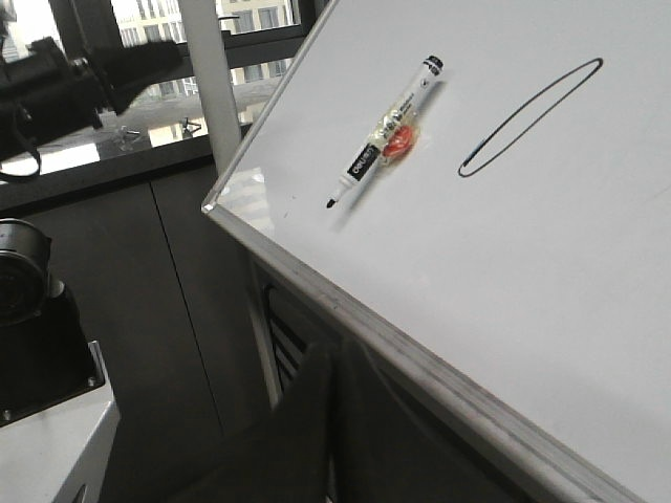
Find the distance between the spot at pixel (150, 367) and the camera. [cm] I'd estimate 114.5 cm.
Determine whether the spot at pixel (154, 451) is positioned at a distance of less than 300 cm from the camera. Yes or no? yes
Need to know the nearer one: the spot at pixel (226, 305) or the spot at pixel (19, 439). The spot at pixel (19, 439) is closer.
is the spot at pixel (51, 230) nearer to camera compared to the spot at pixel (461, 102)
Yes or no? no
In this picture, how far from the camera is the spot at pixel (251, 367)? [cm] Maybe 129.4 cm.
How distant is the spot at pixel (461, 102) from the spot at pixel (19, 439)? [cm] Best guess: 45.5 cm.
